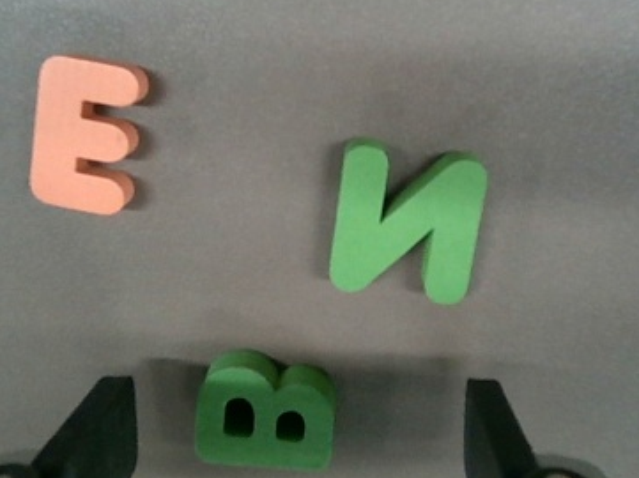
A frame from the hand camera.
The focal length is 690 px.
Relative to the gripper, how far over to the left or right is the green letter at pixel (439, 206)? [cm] right by 3.0
